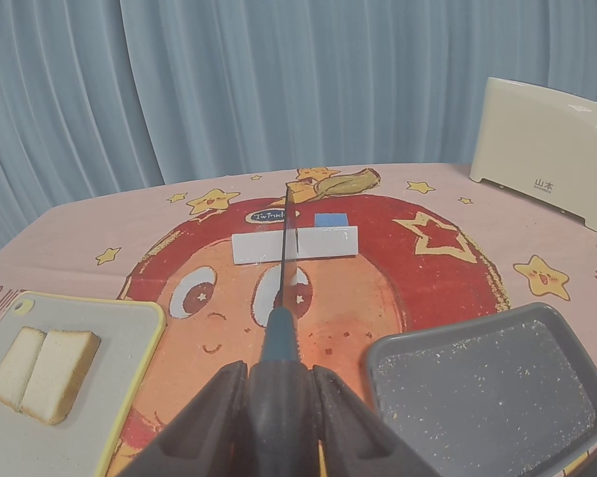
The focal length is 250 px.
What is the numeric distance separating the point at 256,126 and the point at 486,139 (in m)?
0.725

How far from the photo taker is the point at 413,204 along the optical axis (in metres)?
0.300

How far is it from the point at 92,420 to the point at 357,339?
18.7 centimetres

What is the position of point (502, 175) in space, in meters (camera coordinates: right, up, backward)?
(0.303, 0.093, -0.305)

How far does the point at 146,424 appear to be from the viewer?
113 millimetres

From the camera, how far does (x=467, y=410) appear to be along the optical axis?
10.6cm

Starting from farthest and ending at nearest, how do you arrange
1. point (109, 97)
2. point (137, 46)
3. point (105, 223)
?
point (109, 97)
point (137, 46)
point (105, 223)

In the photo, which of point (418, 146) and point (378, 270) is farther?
point (418, 146)

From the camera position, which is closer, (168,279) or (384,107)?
(168,279)

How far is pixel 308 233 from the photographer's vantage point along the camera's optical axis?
8.76 inches

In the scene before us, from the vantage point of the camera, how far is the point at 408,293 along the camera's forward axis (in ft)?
0.613

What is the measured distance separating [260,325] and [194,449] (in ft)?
0.434

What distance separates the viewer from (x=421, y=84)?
2.385ft

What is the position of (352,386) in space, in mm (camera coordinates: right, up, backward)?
(33, -87, -133)

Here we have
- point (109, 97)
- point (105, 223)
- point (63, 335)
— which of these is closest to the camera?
point (63, 335)

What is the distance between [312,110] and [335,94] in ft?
0.322

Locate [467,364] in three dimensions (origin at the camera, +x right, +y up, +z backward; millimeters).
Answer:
(107, -78, -129)

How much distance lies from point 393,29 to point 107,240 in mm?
965

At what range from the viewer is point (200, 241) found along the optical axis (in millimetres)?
272

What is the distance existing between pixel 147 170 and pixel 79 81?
48.4 cm

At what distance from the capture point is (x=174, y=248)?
10.49 inches

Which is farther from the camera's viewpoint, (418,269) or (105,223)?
(105,223)

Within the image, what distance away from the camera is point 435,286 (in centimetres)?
18.8
